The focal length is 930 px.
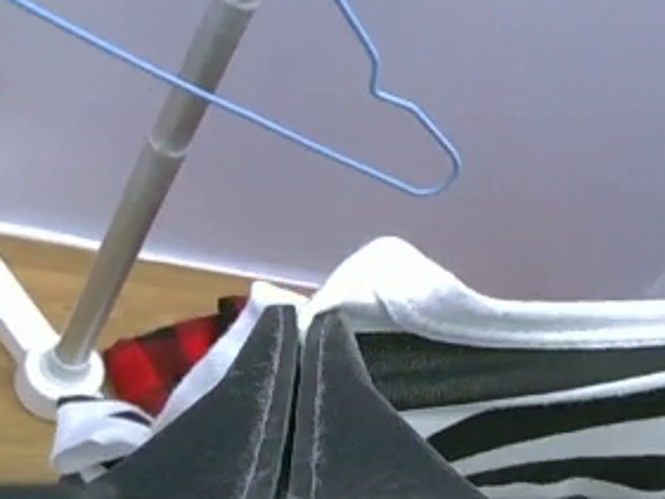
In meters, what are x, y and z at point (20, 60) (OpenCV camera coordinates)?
(-0.224, -0.136, 0.662)

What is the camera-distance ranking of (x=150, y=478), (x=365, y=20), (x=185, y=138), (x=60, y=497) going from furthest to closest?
(x=365, y=20)
(x=185, y=138)
(x=150, y=478)
(x=60, y=497)

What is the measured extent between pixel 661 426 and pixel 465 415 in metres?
0.071

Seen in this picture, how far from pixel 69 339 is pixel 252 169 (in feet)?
0.731

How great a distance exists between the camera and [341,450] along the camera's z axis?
0.293 ft

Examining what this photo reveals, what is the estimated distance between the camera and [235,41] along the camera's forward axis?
18.36 inches

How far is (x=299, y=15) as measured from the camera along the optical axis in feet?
2.218

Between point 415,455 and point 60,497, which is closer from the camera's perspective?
point 60,497

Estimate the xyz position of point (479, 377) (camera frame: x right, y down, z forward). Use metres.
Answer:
(0.029, 0.025, 0.185)

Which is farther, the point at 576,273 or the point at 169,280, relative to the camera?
the point at 576,273

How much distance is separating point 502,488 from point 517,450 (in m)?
0.016

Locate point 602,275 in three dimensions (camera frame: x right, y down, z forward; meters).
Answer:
(0.292, 0.028, 0.999)

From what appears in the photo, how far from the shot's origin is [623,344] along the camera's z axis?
0.203 meters

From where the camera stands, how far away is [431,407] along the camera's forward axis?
0.603ft

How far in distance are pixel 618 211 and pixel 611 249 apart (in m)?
0.057

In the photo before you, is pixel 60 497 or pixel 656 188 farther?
pixel 656 188

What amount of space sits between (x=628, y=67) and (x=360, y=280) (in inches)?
27.17

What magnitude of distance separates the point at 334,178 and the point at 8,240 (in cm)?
27.6

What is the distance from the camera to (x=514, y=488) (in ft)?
0.730

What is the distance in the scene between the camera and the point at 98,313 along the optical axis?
2.005ft

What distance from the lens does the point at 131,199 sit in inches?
21.31

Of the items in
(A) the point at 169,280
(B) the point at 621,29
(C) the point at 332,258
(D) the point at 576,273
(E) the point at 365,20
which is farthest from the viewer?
(D) the point at 576,273

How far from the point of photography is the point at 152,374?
2.288ft
